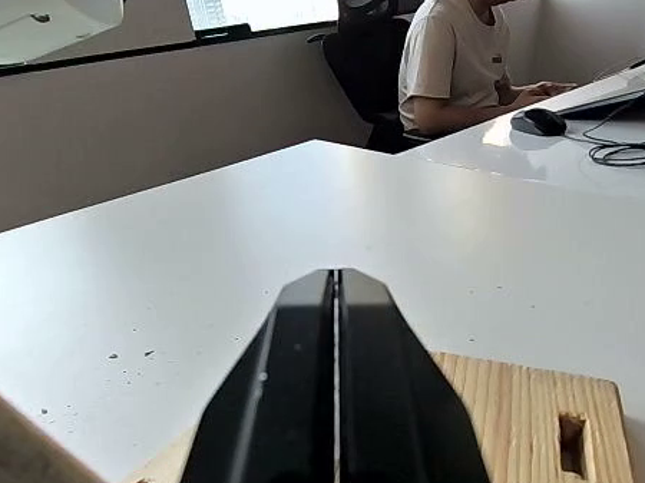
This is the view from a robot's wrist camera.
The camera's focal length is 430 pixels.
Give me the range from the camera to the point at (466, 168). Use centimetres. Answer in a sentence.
It's roughly 57.6 cm from the lens.
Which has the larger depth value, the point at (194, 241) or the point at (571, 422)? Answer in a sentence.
I'd go with the point at (194, 241).
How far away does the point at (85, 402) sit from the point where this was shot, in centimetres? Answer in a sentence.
I'd estimate 30.1 cm.
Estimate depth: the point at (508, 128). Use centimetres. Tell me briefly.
Around 73.4 cm.
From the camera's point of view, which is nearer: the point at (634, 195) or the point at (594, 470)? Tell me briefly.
Should be the point at (594, 470).
